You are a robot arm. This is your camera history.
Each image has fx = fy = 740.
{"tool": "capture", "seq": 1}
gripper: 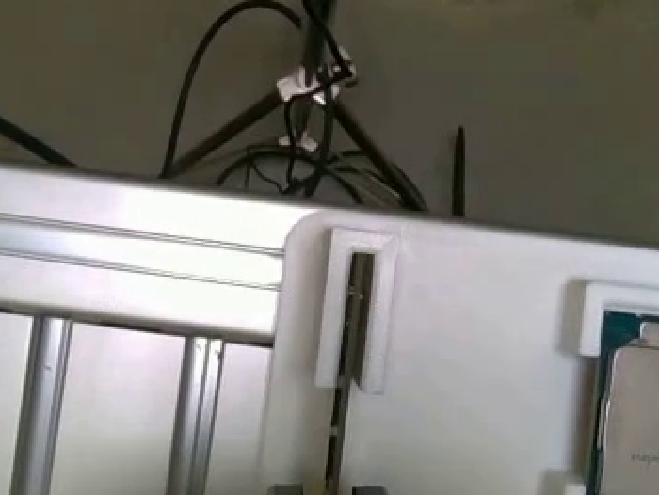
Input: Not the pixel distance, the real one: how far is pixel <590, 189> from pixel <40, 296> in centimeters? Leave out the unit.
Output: 100.3
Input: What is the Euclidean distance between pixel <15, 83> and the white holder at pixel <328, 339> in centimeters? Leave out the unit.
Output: 99.8
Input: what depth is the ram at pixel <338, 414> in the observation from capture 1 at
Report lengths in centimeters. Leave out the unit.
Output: 18.3
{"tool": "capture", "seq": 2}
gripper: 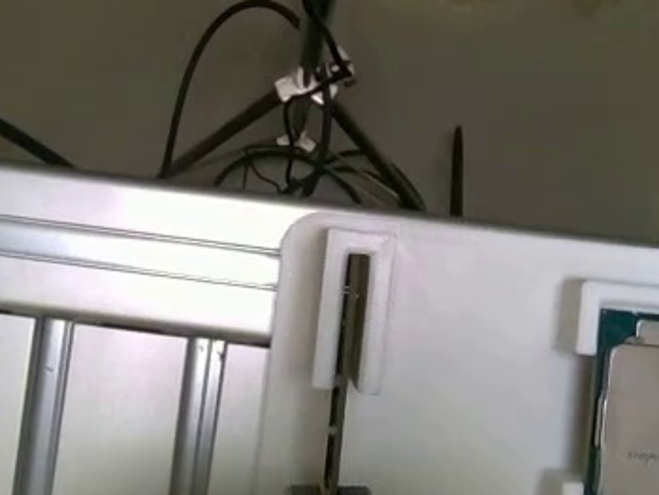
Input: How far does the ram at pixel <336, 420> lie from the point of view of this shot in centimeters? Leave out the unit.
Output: 18.5
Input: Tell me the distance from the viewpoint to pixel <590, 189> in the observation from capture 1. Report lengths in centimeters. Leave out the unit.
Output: 108.0
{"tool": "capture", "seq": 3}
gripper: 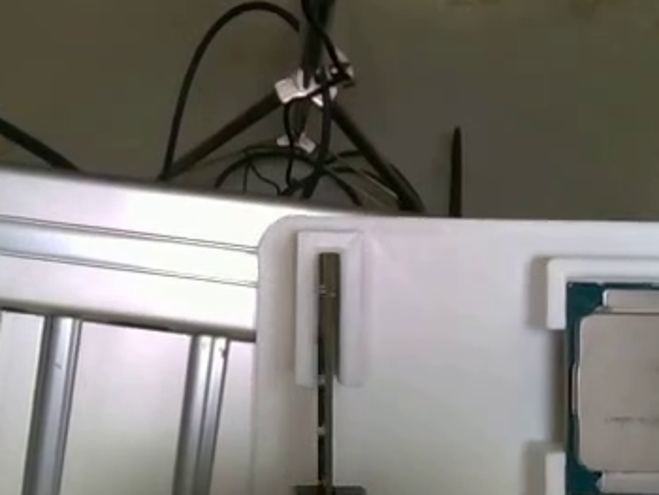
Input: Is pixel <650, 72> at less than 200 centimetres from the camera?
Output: yep
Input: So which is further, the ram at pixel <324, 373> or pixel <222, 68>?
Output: pixel <222, 68>
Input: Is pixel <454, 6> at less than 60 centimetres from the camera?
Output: nope
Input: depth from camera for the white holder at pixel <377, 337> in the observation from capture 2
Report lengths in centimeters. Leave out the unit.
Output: 18.2
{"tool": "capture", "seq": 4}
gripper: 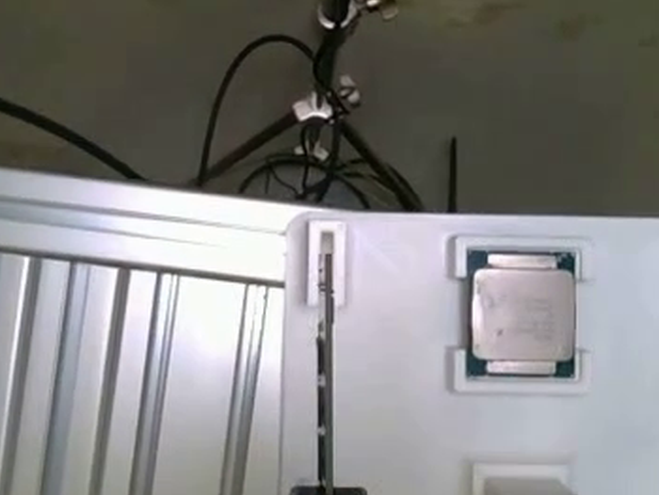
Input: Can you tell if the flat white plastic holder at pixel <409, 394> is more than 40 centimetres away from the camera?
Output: nope
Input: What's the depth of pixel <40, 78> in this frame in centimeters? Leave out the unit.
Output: 117.7
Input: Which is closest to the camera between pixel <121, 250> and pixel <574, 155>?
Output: pixel <121, 250>
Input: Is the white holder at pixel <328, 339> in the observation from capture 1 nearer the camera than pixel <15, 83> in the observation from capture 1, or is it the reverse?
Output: white holder at pixel <328, 339> in the observation from capture 1
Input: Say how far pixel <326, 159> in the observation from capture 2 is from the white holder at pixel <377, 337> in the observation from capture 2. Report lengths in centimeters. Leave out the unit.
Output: 85.0
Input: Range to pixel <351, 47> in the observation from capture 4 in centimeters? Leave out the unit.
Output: 121.4
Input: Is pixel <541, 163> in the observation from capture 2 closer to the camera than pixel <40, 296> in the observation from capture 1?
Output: nope
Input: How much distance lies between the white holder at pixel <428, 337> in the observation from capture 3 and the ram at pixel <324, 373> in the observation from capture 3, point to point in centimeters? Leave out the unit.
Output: 2.8
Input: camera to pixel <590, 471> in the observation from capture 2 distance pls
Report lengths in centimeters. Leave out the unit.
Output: 17.9
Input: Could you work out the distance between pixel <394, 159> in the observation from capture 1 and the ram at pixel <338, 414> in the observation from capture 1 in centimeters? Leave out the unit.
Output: 89.6
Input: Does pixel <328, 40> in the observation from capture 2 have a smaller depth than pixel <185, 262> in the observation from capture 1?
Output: nope
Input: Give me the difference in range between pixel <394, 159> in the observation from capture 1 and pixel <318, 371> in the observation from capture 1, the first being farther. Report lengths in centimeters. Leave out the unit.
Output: 88.0
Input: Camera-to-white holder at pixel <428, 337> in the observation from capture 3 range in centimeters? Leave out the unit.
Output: 19.4
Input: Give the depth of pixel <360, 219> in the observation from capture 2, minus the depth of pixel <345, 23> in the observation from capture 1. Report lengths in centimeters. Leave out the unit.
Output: -88.9
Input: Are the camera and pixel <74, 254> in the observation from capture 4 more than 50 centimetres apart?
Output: nope
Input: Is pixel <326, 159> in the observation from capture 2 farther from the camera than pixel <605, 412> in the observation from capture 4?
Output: yep
